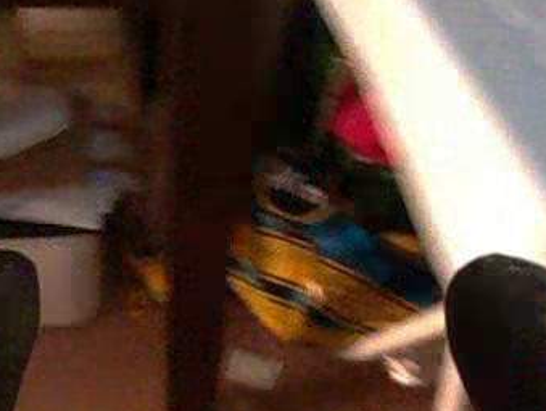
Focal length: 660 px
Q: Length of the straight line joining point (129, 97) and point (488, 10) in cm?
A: 74.7
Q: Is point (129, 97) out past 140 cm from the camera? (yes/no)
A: no
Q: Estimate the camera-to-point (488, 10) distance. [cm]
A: 23.7
